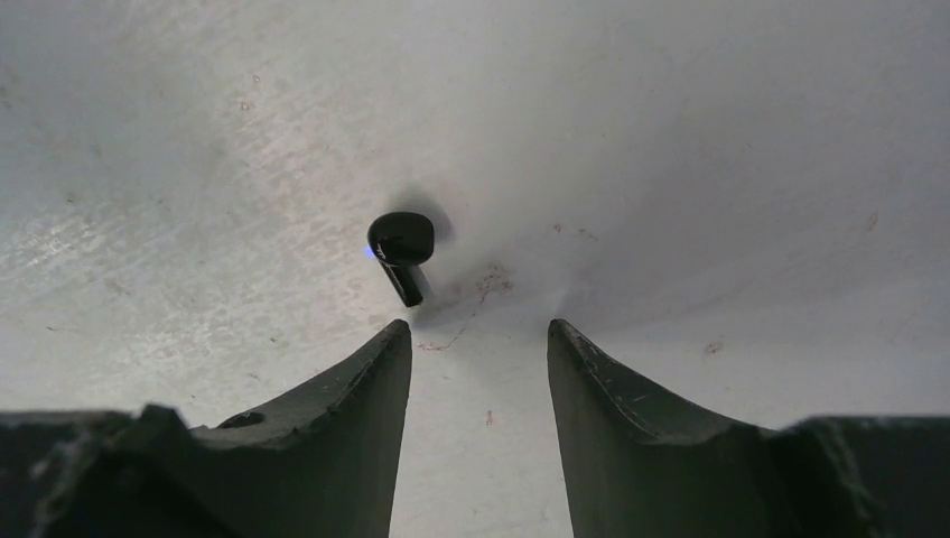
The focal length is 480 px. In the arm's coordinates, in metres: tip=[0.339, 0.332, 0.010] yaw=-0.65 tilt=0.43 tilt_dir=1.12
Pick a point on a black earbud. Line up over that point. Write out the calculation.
Black earbud: at (401, 252)
Where the gripper would land: (477, 322)
Offset right in the picture ≈ -0.021 m
Offset up in the picture ≈ 0.027 m
Picture right, in the arm's axes = (cos(yaw), sin(yaw)) = (cos(-0.65), sin(-0.65)) = (0.796, -0.605)
Picture up, in the arm's axes = (-sin(yaw), cos(yaw)) = (0.605, 0.796)
Move = offset right × picture right + offset up × picture up = -0.021 × (0.796, -0.605) + 0.027 × (0.605, 0.796) = (0.000, 0.034) m
New position = tip + move = (0.339, 0.332) + (0.000, 0.034) = (0.339, 0.366) m
Distance to move = √(0.000² + 0.034²) = 0.034 m
Lined up already (within 0.02 m)? 0.034 ≥ 0.02, so no
